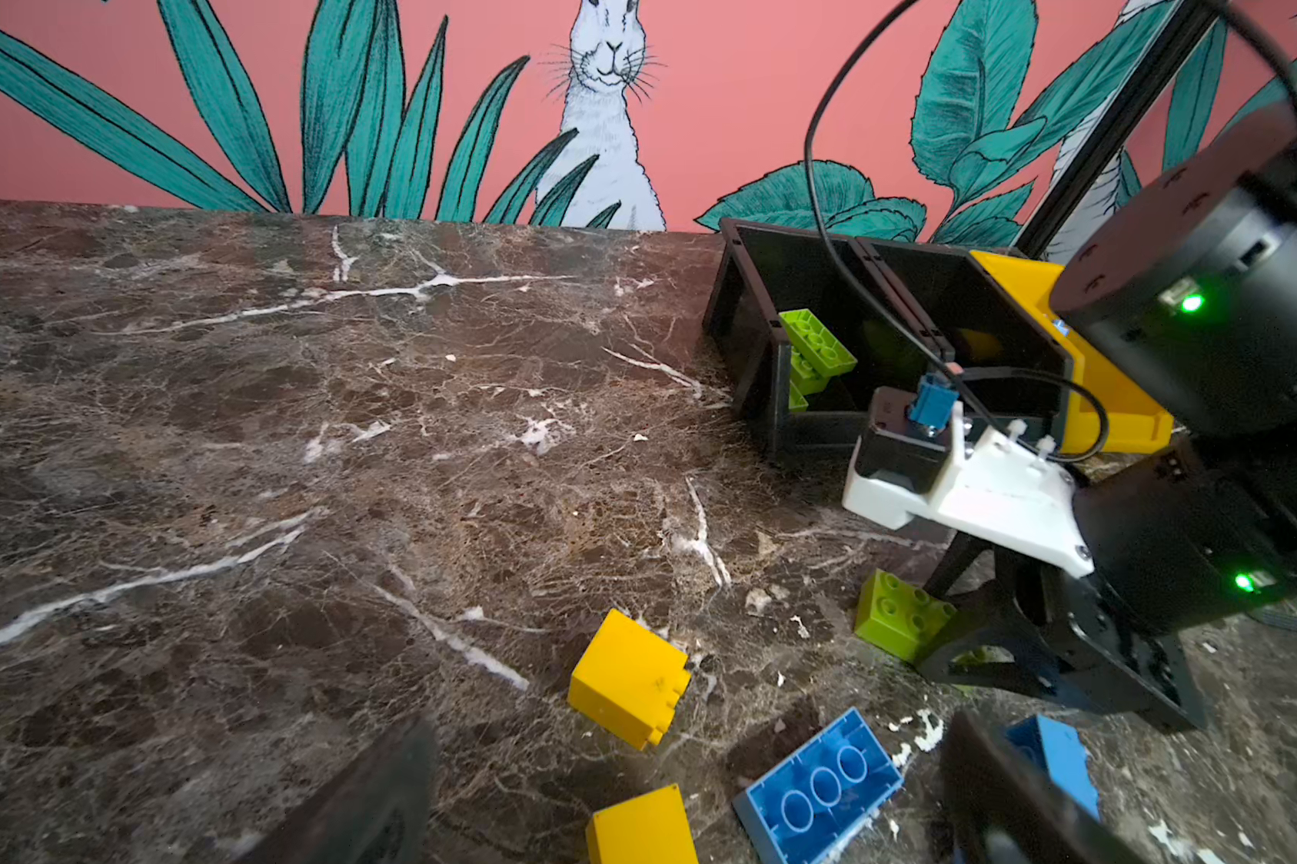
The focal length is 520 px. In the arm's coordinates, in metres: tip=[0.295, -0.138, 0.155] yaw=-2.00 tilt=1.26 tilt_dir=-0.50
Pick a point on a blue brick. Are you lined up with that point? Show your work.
Blue brick: pixel (817, 795)
Going straight down, the gripper lands at: (603, 861)
Gap right in the picture ≈ 0.083 m
Gap up in the picture ≈ 0.023 m
Picture right, in the arm's axes = (cos(yaw), sin(yaw)) = (cos(-2.00), sin(-2.00)) = (-0.416, -0.909)
Picture up, in the arm's axes = (-sin(yaw), cos(yaw)) = (0.909, -0.416)
Move = gap right · picture right + gap up · picture up = 0.083 · (-0.416, -0.909) + 0.023 · (0.909, -0.416) = (-0.014, -0.085) m
Target = tip + move = (0.295, -0.138) + (-0.014, -0.085) = (0.281, -0.223) m
Length of the move = √((-0.014)² + (-0.085)²) = 0.086 m
Lined up (within 0.02 m)? 0.086 ≥ 0.02, so no
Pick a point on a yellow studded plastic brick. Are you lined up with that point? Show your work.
Yellow studded plastic brick: pixel (628, 683)
Going straight down, the gripper lands at: (603, 861)
Gap right in the picture ≈ 0.004 m
Gap up in the picture ≈ 0.054 m
Picture right, in the arm's axes = (cos(yaw), sin(yaw)) = (cos(-2.00), sin(-2.00)) = (-0.416, -0.909)
Picture up, in the arm's axes = (-sin(yaw), cos(yaw)) = (0.909, -0.416)
Move = gap right · picture right + gap up · picture up = 0.004 · (-0.416, -0.909) + 0.054 · (0.909, -0.416) = (0.047, -0.026) m
Target = tip + move = (0.295, -0.138) + (0.047, -0.026) = (0.342, -0.164) m
Length of the move = √(0.047² + (-0.026)²) = 0.054 m
Lined up (within 0.02 m)? 0.054 ≥ 0.02, so no
